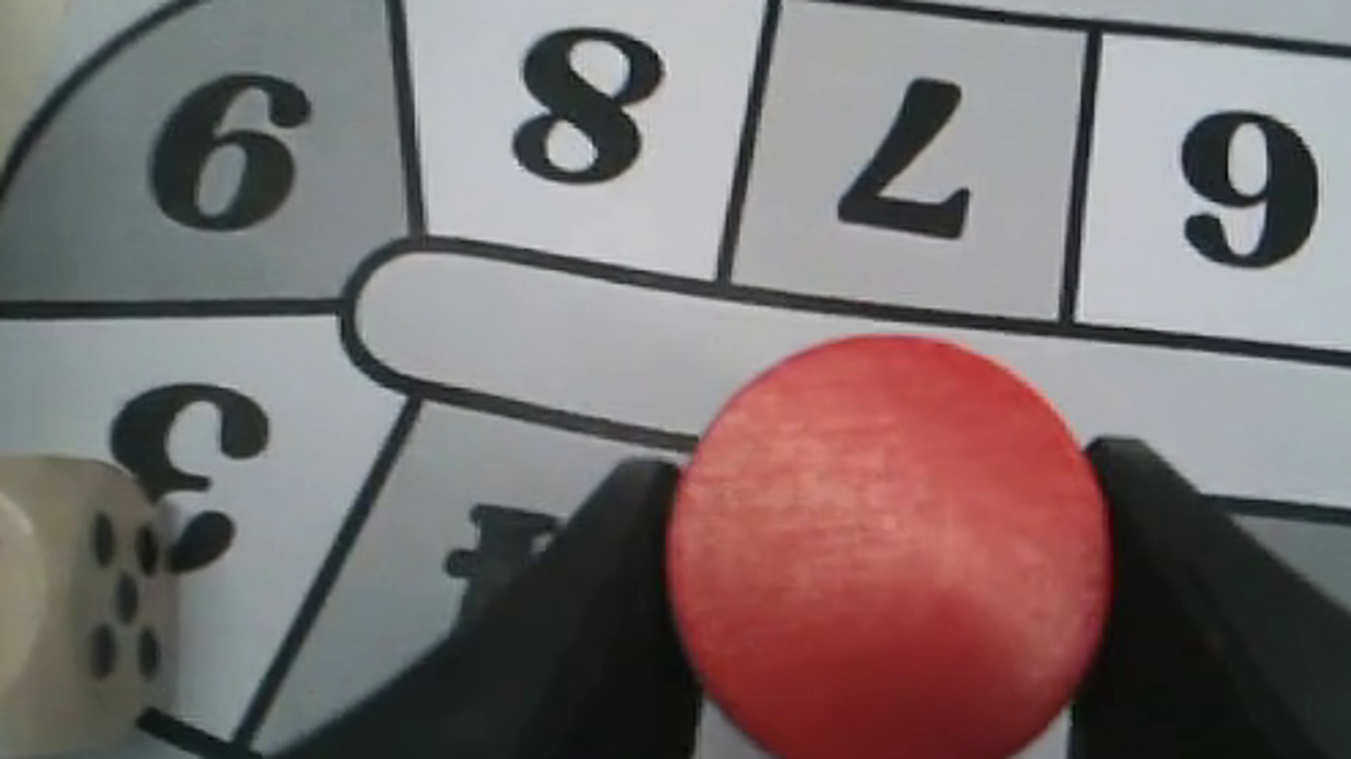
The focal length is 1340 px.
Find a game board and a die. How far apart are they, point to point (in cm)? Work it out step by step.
Game board: at (590, 23), depth ~ 18.8 cm
Die: at (61, 541), depth ~ 13.7 cm
Offset in the image plane ~ 7.5 cm
Depth offset = 18.8 - 13.7 = 5.1 cm
Total distance = sqrt(offset in the image plane**2 + depth offset**2) = sqrt(7.5**2 + 5.1**2) = 9.1 cm
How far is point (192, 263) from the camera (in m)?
0.17
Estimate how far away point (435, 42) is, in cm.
18.6
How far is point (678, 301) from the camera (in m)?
0.18
